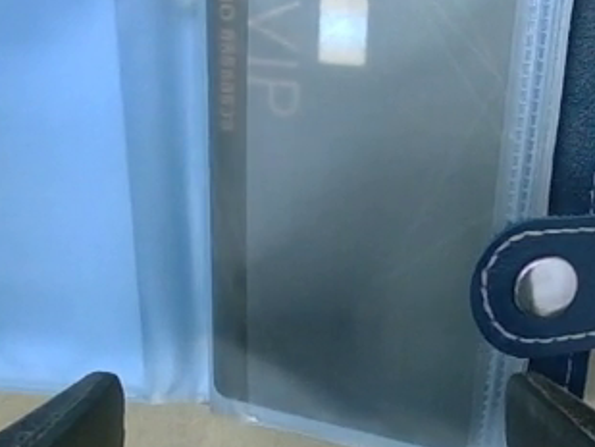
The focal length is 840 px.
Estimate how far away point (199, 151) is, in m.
0.156
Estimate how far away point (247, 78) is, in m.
0.147
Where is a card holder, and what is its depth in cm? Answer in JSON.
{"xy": [247, 262], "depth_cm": 16.1}
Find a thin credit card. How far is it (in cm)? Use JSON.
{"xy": [359, 49], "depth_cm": 13.9}
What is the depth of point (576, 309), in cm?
12.8
